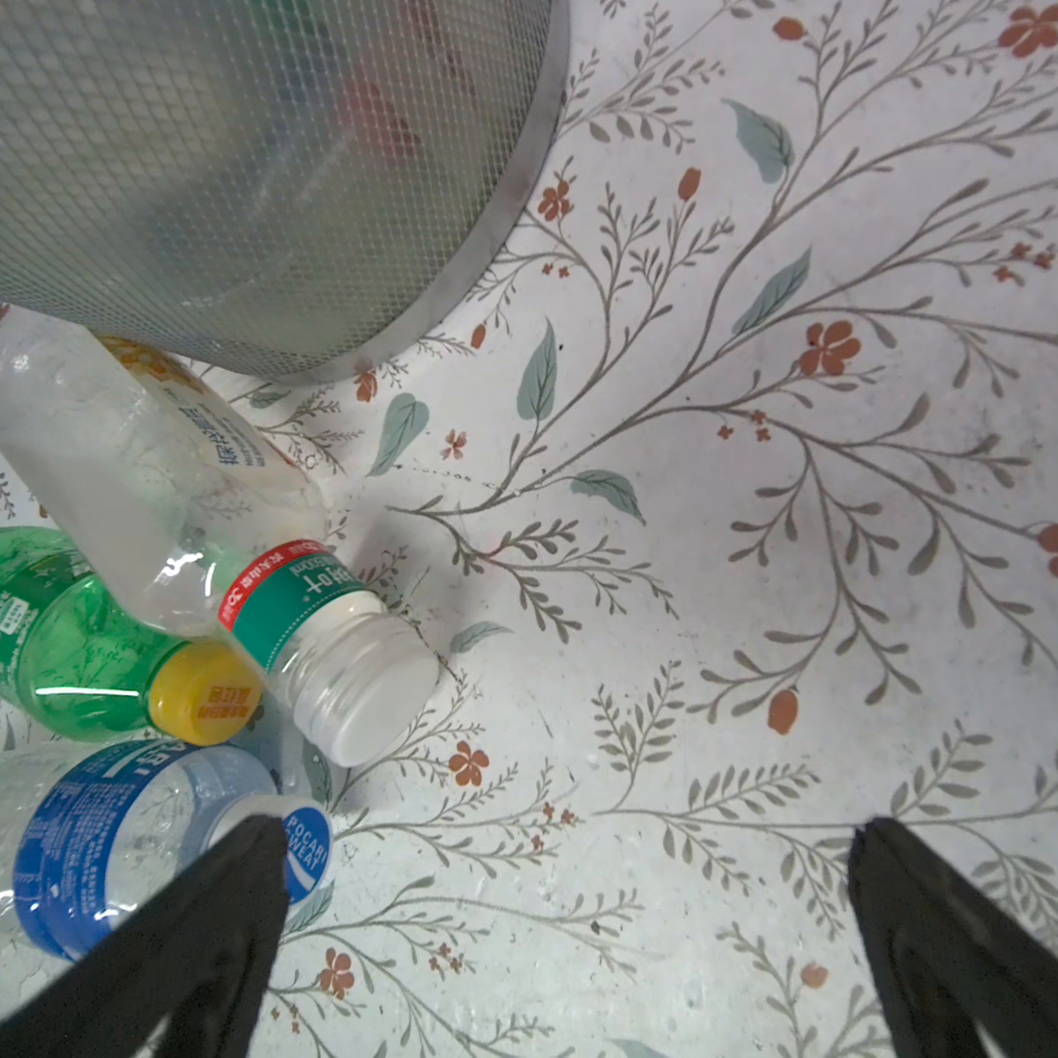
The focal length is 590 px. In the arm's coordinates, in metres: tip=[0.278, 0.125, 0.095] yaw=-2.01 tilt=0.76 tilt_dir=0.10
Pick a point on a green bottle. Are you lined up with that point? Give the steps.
Green bottle: pixel (45, 631)
Spot straight below the gripper: (695, 750)
Gap right in the image ≈ -0.206 m
Gap up in the image ≈ 0.031 m
Image right, in the arm's axes = (cos(yaw), sin(yaw)) = (cos(-2.01), sin(-2.01)) = (-0.425, -0.905)
Image up, in the arm's axes = (-sin(yaw), cos(yaw)) = (0.905, -0.425)
Move = gap right · image right + gap up · image up = -0.206 · (-0.425, -0.905) + 0.031 · (0.905, -0.425) = (0.116, 0.173) m
New position = tip + move = (0.278, 0.125) + (0.116, 0.173) = (0.394, 0.298) m
Length of the move = √(0.116² + 0.173²) = 0.208 m
Lined up (within 0.02 m)? 0.208 ≥ 0.02, so no
